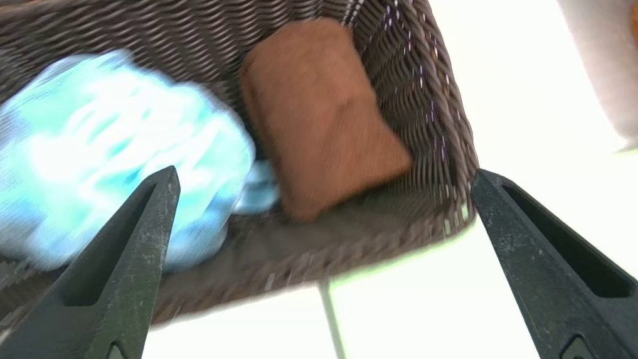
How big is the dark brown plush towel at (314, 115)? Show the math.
Actual size ≈ 13.1 cm
Edges: (275, 33), (353, 195)
Size in pixels = sqrt((353 - 275)^2 + (195 - 33)^2) = 180 px
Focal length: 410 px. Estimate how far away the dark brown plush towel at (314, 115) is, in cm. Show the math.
Depth = focal length * actual size / size in pixels = 410 * 13.1 / 180 = 29.8 cm
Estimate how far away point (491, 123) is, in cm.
34.9
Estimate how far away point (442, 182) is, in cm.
24.4
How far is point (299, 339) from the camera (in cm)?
30.8
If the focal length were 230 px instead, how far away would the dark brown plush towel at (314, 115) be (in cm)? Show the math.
Depth = focal length * actual size / size in pixels = 230 * 13.1 / 180 = 16.7 cm
